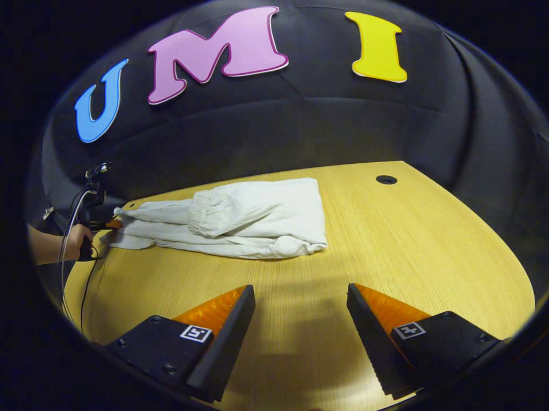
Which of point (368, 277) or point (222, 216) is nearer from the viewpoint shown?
point (368, 277)

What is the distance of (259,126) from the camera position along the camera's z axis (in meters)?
0.426

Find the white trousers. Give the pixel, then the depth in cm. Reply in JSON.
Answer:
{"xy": [251, 220], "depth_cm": 31.8}

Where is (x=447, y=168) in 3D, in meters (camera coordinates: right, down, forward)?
(0.578, -0.152, 0.400)

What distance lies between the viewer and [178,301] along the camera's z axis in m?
0.225

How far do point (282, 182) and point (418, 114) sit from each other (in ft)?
1.556

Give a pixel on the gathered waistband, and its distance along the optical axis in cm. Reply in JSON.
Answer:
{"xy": [199, 212], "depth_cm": 35.5}

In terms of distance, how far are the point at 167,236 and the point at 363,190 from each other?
1.504 ft

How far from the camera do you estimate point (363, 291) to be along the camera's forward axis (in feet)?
0.377

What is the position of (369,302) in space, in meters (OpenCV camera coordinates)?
(0.064, 0.077, 0.098)

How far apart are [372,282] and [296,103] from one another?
446 mm

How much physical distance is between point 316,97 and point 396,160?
1.085ft

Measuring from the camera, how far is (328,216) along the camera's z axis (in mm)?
328

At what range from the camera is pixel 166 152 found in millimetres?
473

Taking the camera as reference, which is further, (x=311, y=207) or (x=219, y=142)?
(x=219, y=142)

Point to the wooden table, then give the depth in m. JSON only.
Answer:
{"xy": [388, 257], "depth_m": 0.211}

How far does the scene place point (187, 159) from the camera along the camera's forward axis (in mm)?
494

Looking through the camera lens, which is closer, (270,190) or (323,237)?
(323,237)

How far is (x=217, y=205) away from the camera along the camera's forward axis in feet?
1.201

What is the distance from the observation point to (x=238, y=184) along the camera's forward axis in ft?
1.308
